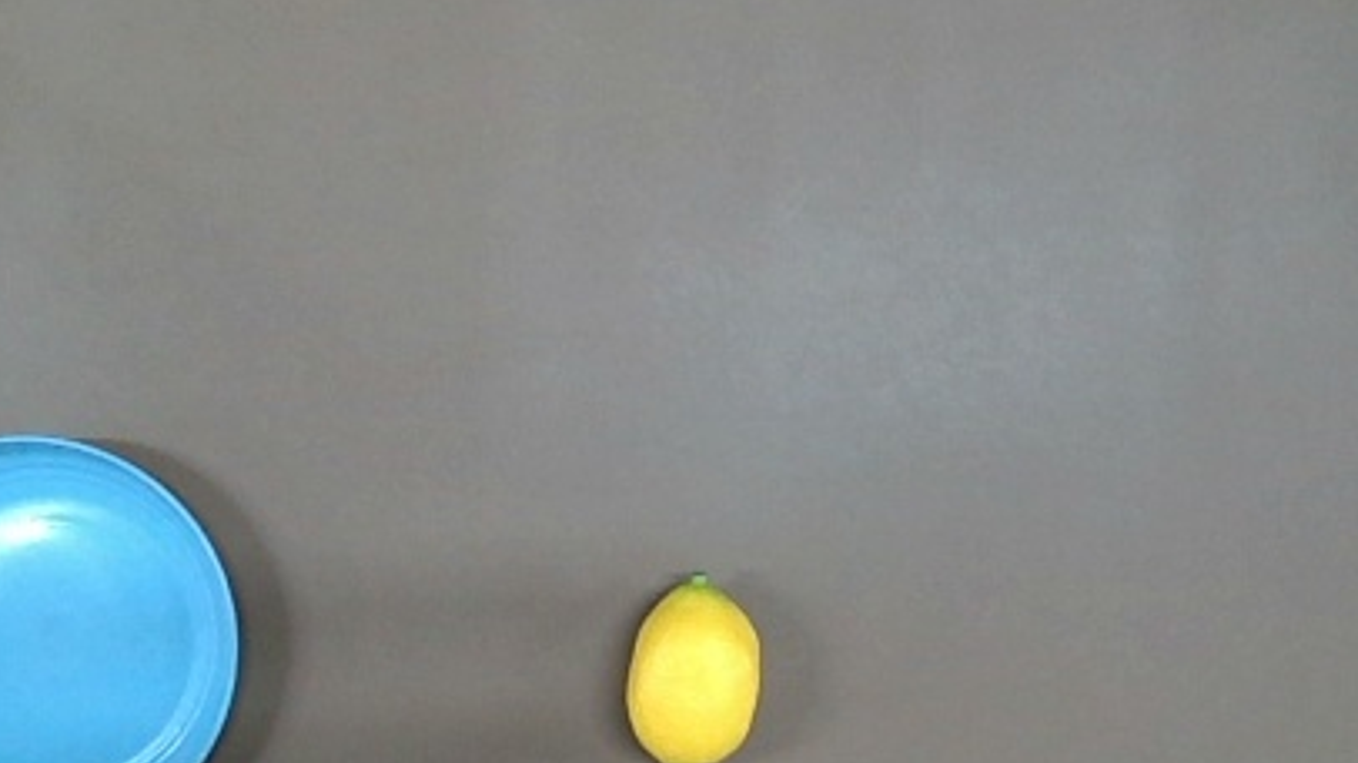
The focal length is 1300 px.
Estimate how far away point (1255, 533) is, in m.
0.638
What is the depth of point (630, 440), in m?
0.634
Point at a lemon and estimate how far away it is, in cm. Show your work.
Pixel: (700, 654)
Endpoints: (630, 674), (757, 674)
Size in pixels = 757 - 630 = 127 px
Real size: about 5.7 cm
Distance = focal length * real size / size in pixels = 1300 * 5.7 / 127 = 58.3 cm
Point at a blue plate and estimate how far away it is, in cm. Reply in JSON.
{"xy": [31, 640], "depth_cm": 62.7}
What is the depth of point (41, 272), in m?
0.628
